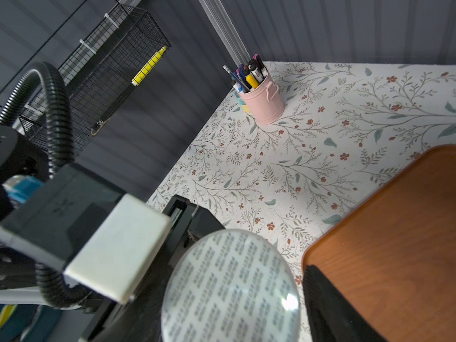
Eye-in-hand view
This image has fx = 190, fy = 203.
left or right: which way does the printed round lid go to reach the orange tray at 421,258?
Right.
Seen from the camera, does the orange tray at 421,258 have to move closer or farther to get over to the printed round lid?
Closer.
